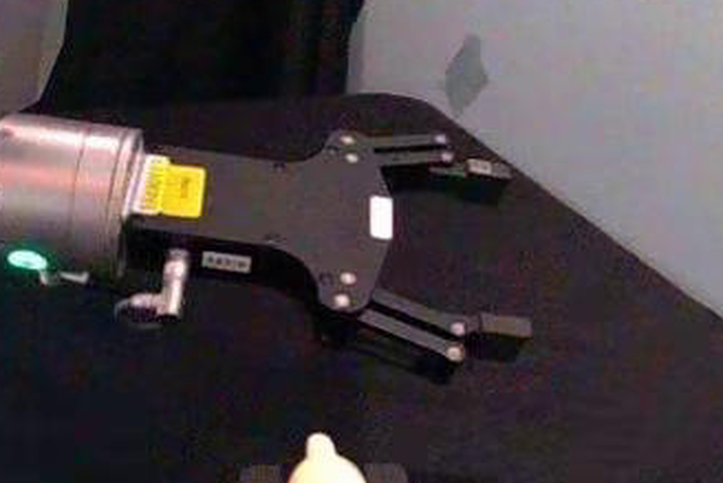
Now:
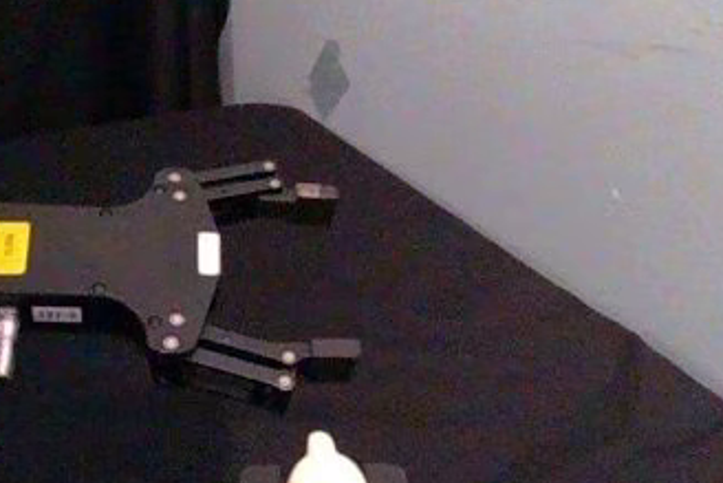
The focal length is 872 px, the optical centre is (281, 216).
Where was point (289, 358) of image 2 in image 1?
[459, 330]
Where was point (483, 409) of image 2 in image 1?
[621, 415]
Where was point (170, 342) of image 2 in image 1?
[341, 300]
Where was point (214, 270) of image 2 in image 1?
[387, 234]
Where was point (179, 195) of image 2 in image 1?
[352, 157]
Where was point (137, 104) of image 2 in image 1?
[264, 86]
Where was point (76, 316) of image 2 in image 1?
[244, 265]
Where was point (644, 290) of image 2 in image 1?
out of view
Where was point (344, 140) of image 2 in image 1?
[477, 137]
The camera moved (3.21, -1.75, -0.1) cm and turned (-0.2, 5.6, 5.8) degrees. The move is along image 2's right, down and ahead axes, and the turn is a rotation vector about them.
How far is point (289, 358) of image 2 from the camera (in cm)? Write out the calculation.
In image 1: (459, 330)
Lens distortion: small
Corrected for the turn = (459, 330) rotated by (0.2, -5.6, -5.8) degrees = (382, 311)
Shift in x = 382 - 289 = 93 px
Pixels from centre = 382 - 281 = 101 px
Depth = (focal length · move right - pixels from centre · move ahead) / shift = (872 · 3.21 - 101 · (-0.1)) / 93 = (2799.12 - (-10.1)) / 93 = 2809.22 / 93 = 30.2 cm
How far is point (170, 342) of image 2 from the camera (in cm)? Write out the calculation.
In image 1: (341, 300)
Lens distortion: small
Corrected for the turn = (341, 300) rotated by (0.2, -5.6, -5.8) degrees = (264, 295)
Shift in x = 264 - 170 = 94 px
Pixels from centre = 264 - 281 = -17 px
Depth = (focal length · move right - pixels from centre · move ahead) / shift = (872 · 3.21 - (-17) · (-0.1)) / 94 = (2799.12 - 1.7) / 94 = 2797.42 / 94 = 29.8 cm
